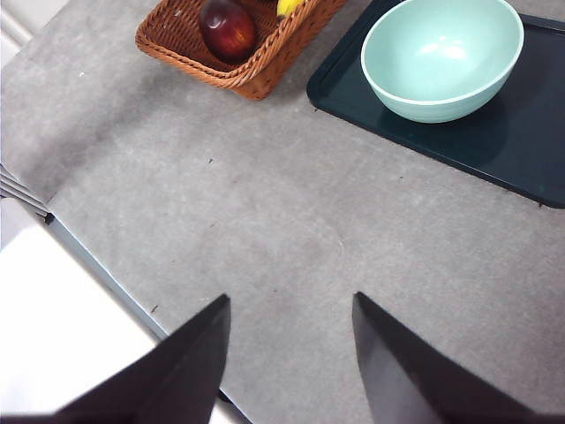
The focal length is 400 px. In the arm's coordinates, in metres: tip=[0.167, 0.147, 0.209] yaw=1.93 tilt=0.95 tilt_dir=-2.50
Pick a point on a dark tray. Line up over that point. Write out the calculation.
Dark tray: pixel (508, 143)
Where the gripper would land: (388, 383)
Gap right in the picture ≈ 0.116 m
Gap up in the picture ≈ 0.172 m
Picture right, in the arm's axes = (cos(yaw), sin(yaw)) = (cos(1.93), sin(1.93)) = (-0.352, 0.936)
Picture up, in the arm's axes = (-sin(yaw), cos(yaw)) = (-0.936, -0.352)
Move = gap right · picture right + gap up · picture up = 0.116 · (-0.352, 0.936) + 0.172 · (-0.936, -0.352) = (-0.202, 0.048) m
Goal = tip + move = (0.167, 0.147) + (-0.202, 0.048) = (-0.035, 0.195) m
Length of the move = √((-0.202)² + 0.048²) = 0.208 m
Lined up before moving (within 0.02 m)? 0.208 ≥ 0.02, so no
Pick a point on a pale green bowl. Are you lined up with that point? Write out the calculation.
Pale green bowl: pixel (438, 57)
Where the gripper would land: (388, 383)
Gap right in the picture ≈ 0.080 m
Gap up in the picture ≈ 0.275 m
Picture right, in the arm's axes = (cos(yaw), sin(yaw)) = (cos(1.93), sin(1.93)) = (-0.352, 0.936)
Picture up, in the arm's axes = (-sin(yaw), cos(yaw)) = (-0.936, -0.352)
Move = gap right · picture right + gap up · picture up = 0.080 · (-0.352, 0.936) + 0.275 · (-0.936, -0.352) = (-0.286, -0.022) m
Goal = tip + move = (0.167, 0.147) + (-0.286, -0.022) = (-0.119, 0.125) m
Length of the move = √((-0.286)² + (-0.022)²) = 0.287 m
Lined up (within 0.02 m)? 0.287 ≥ 0.02, so no
